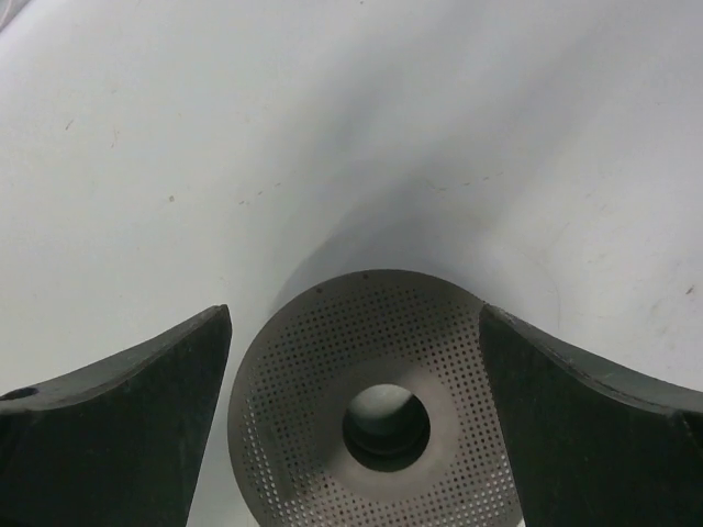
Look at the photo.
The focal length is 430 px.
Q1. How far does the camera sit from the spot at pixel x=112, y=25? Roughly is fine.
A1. Approx. 34 centimeters

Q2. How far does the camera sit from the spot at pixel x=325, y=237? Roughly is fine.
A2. Approx. 34 centimeters

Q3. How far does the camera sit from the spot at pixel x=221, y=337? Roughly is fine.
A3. Approx. 14 centimeters

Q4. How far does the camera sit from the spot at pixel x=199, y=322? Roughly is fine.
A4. Approx. 13 centimeters

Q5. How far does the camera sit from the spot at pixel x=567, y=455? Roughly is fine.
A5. Approx. 9 centimeters

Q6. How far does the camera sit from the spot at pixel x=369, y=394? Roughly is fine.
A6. Approx. 33 centimeters

